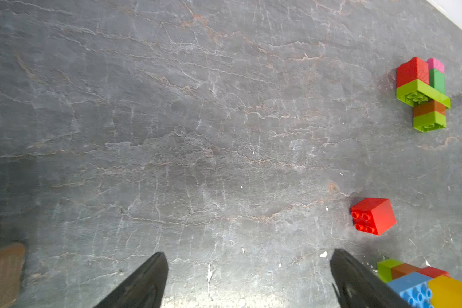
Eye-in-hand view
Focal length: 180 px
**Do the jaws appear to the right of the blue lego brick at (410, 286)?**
no

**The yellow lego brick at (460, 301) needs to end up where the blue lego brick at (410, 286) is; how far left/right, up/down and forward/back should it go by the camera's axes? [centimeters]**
3.6 cm to the left, 0.3 cm up, 1.7 cm forward

